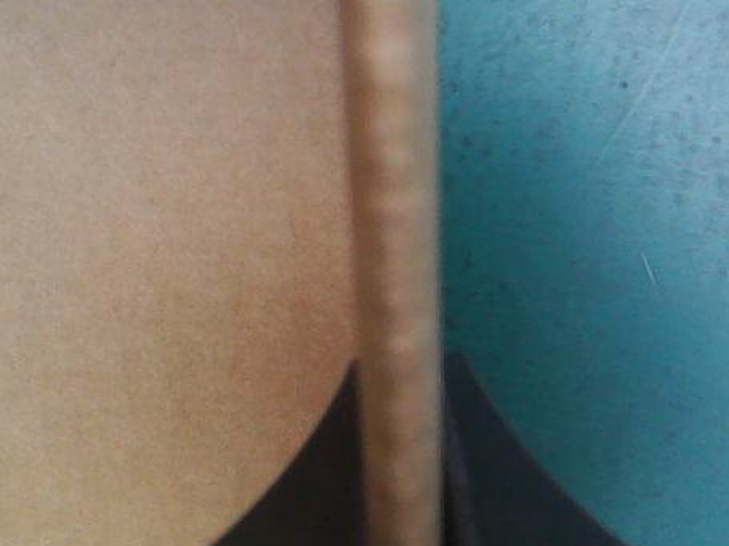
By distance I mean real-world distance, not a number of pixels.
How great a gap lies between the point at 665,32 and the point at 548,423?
12.5 cm

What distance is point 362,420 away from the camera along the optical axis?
0.099 meters

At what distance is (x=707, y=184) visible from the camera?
230 millimetres

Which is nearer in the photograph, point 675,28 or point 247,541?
point 247,541

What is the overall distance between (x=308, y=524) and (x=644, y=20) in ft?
0.683

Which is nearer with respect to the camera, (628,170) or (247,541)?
(247,541)

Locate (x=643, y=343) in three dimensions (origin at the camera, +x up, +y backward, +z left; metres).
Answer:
(-0.021, -0.238, -0.084)

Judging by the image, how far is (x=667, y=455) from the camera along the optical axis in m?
0.236

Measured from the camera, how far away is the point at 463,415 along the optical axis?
10.0 centimetres

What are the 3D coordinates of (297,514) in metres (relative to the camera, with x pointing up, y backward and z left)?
(-0.023, -0.080, 0.006)

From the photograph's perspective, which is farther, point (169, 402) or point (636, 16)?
point (636, 16)

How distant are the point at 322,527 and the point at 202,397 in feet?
0.384

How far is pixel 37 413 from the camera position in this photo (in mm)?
198

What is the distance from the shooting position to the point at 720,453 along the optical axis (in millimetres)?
231

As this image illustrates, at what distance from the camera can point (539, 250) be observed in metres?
0.248

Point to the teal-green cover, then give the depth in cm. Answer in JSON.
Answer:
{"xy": [654, 100], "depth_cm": 23.5}

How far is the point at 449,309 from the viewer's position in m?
0.258

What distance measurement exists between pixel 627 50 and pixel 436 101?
62 millimetres
